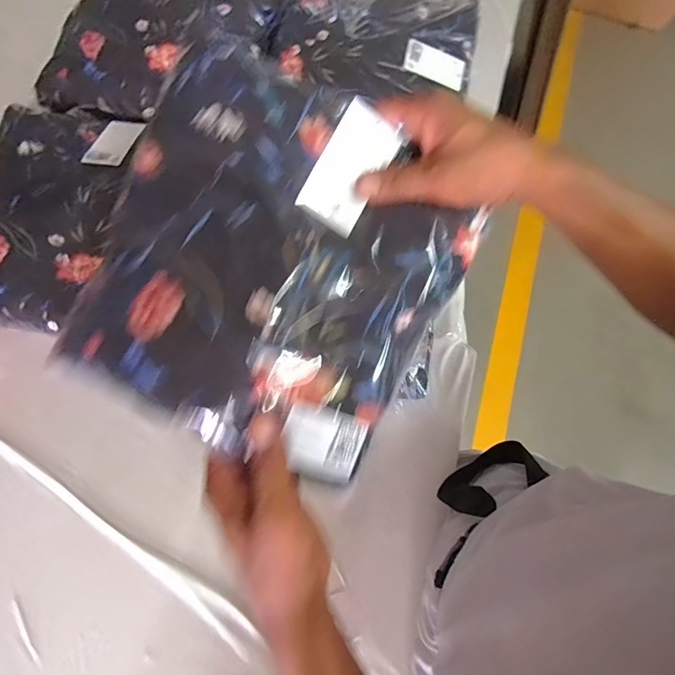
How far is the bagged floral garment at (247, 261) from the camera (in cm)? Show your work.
Endpoints: (363, 99), (201, 437)
Physical size ~ 24.9 cm
Size in the image = sqrt((363 - 201)**2 + (437 - 99)**2) = 375 px
Focal length ~ 400 px
Depth = focal length * physical size / size in the image = 400 * 24.9 / 375 = 26.6 cm
